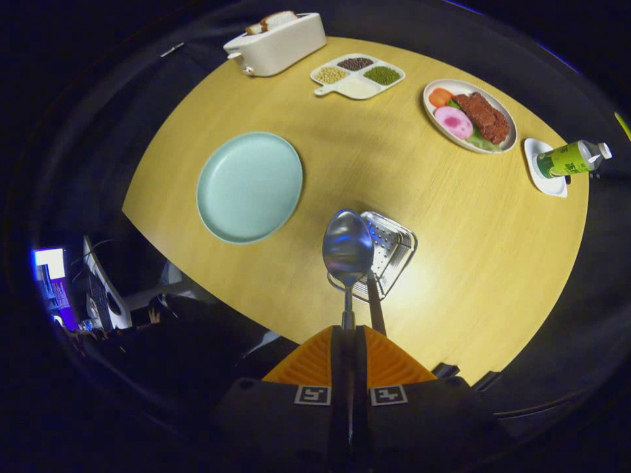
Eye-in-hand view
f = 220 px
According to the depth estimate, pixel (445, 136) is 286 mm from the camera.
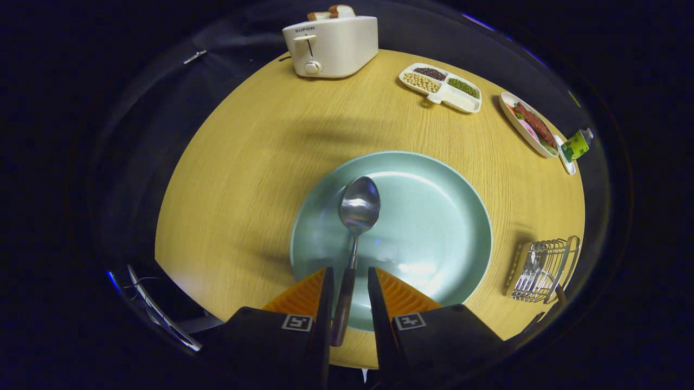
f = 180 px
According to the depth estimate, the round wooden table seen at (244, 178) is 220 mm from the camera.
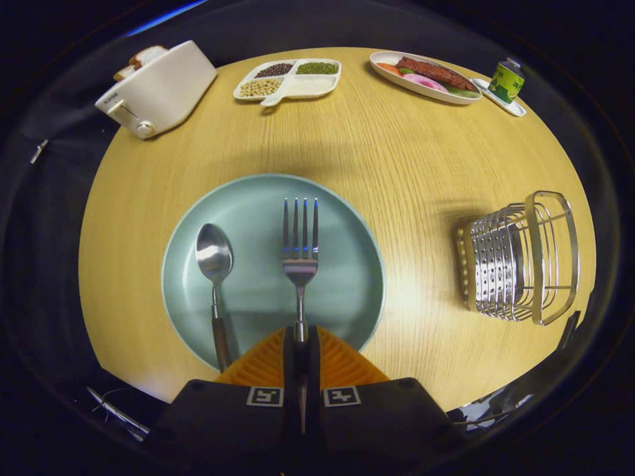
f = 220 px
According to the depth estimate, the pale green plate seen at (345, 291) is 175 mm from the camera.
